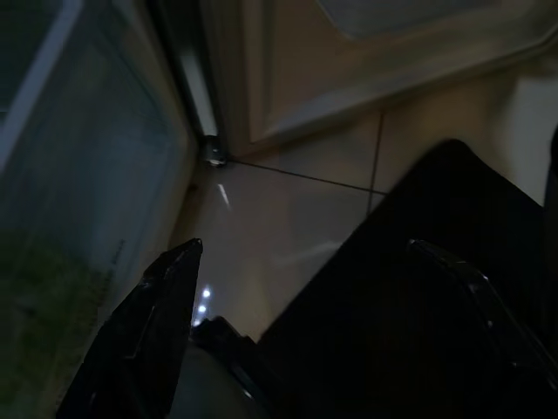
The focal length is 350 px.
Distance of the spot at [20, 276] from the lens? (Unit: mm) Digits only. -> 251
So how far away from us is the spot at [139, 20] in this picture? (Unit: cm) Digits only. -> 27.1
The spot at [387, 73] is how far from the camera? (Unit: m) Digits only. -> 0.469
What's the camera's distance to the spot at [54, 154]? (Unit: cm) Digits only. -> 24.1
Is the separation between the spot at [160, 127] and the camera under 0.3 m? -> No.
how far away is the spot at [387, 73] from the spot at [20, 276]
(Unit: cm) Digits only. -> 46.3
